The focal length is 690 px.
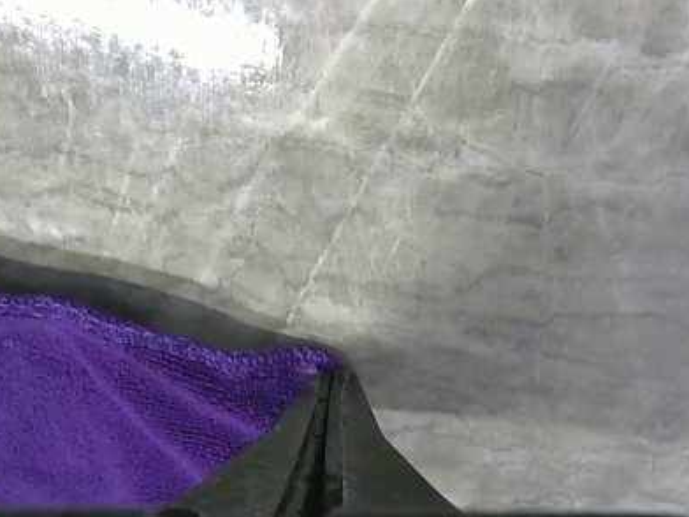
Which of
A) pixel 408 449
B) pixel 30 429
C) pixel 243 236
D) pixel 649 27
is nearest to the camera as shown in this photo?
pixel 649 27

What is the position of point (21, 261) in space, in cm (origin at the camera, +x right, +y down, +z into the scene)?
(-6.9, 0.1, 14.8)

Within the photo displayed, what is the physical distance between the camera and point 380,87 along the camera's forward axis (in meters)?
0.110

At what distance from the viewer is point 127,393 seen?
16.1 cm

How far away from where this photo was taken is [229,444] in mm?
162

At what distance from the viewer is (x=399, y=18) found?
0.338 ft

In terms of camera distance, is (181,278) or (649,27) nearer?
(649,27)

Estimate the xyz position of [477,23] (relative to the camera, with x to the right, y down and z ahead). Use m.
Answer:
(0.019, -0.034, 0.101)

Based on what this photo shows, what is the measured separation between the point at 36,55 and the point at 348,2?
5.5cm

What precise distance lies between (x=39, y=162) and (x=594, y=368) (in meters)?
0.113

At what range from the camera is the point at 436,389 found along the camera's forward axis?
14.4 centimetres

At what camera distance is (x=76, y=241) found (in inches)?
5.57

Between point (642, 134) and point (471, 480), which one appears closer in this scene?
point (642, 134)

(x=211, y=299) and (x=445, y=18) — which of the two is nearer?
(x=445, y=18)

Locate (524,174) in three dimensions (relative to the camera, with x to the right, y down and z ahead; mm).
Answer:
(29, -13, 112)

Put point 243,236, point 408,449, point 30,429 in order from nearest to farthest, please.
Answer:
point 243,236, point 408,449, point 30,429

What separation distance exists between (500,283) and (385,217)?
2.4 centimetres

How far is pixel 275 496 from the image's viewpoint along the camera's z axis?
80 millimetres

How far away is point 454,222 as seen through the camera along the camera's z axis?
0.120 meters

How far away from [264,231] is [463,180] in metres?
0.038

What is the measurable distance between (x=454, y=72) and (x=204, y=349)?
3.13 inches

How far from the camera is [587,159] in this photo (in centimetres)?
10.9

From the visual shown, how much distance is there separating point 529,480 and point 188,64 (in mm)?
113
